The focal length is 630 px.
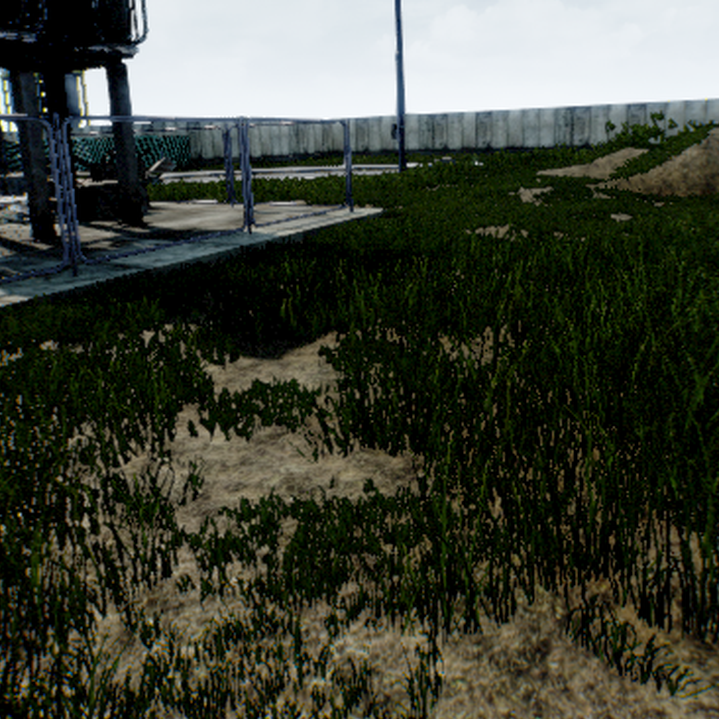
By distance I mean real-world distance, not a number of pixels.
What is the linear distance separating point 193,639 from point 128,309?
4891 millimetres

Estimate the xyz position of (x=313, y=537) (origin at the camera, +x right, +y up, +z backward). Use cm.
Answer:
(-22, -83, -319)

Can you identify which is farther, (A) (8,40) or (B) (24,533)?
(A) (8,40)

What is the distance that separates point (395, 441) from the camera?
3.95 meters

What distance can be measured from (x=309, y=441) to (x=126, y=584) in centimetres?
131

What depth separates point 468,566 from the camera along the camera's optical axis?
260cm

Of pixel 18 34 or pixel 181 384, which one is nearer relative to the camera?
pixel 181 384

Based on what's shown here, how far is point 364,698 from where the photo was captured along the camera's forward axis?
2.43 metres

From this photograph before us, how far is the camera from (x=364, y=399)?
14.5 feet

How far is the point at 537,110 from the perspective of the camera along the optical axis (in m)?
44.2

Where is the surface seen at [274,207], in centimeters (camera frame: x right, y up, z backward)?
(-230, 414, -1650)

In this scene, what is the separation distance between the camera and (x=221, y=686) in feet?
8.22

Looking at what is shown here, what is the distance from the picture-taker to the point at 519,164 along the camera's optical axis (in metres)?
19.8

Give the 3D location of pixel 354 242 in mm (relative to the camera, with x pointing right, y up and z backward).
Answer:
(-83, 1965, -10203)

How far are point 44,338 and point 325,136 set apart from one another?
1985 inches

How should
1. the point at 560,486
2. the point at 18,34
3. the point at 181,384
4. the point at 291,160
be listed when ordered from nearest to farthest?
1. the point at 560,486
2. the point at 181,384
3. the point at 18,34
4. the point at 291,160

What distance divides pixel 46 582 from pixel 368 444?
6.05 feet

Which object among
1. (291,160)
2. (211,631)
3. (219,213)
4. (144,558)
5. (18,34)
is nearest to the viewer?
(211,631)

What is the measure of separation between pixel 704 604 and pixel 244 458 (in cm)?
256

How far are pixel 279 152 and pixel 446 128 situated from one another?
13.5 m

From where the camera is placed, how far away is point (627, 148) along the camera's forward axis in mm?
17457

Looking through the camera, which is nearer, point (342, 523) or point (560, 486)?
point (342, 523)

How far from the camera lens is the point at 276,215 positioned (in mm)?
14782
